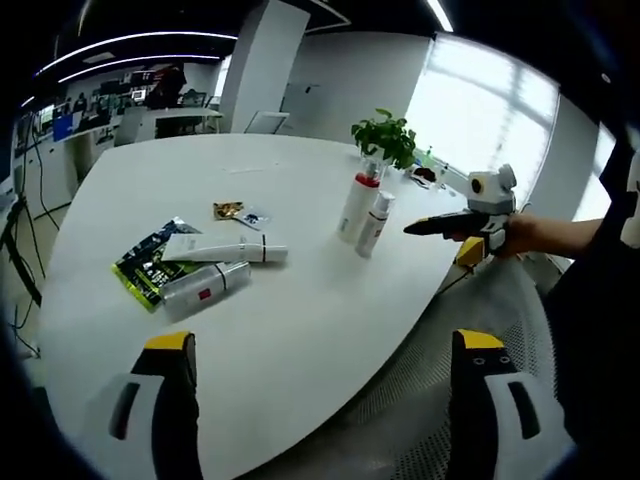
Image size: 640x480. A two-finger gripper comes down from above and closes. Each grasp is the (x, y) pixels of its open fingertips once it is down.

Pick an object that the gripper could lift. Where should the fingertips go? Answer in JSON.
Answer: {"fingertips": [[179, 276], [203, 320]]}

